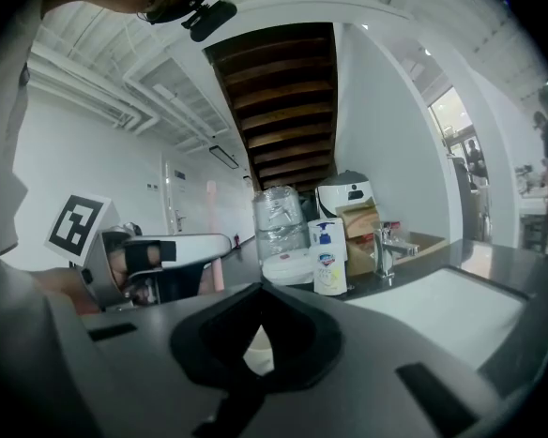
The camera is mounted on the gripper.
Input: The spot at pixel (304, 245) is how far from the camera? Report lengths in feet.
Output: 4.6 feet
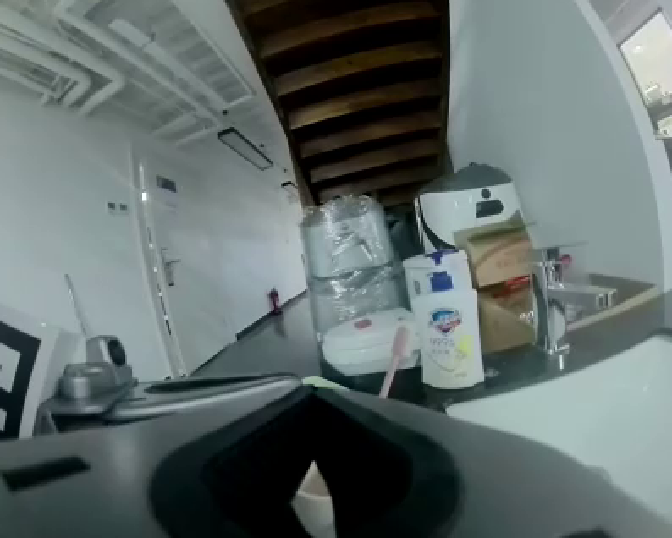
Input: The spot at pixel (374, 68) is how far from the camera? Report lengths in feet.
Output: 4.7 feet
